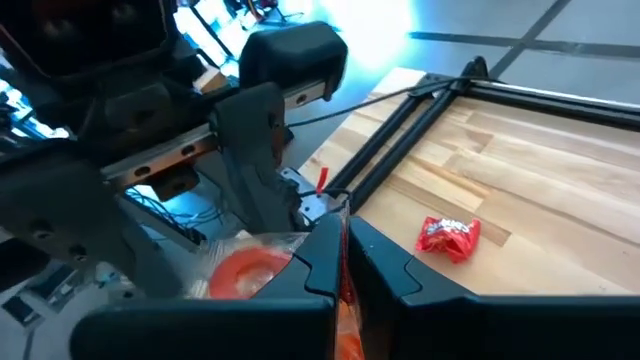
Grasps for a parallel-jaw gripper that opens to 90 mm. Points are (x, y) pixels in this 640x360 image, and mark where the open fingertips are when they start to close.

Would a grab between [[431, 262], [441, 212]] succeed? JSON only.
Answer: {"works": true}

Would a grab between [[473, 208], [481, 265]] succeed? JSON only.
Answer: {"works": false, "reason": "slips"}

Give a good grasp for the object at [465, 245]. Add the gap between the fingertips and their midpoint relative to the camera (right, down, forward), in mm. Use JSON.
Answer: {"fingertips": [[438, 268], [454, 213]], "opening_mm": 79, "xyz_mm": [165, 78, 413]}

